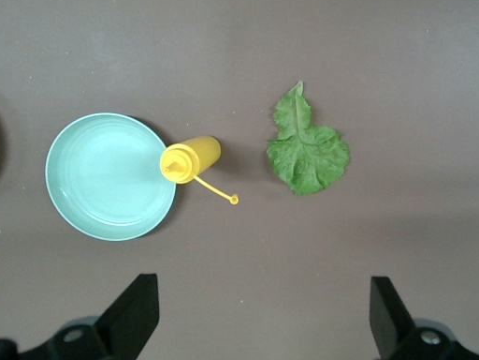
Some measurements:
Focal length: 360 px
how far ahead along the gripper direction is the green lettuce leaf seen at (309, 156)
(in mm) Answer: 397 mm
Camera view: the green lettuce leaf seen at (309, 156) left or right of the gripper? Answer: right
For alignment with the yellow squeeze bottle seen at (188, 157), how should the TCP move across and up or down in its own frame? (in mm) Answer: left: 105 mm; up: 24 mm
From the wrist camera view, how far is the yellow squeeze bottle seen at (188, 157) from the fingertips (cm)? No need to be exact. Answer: 28 cm
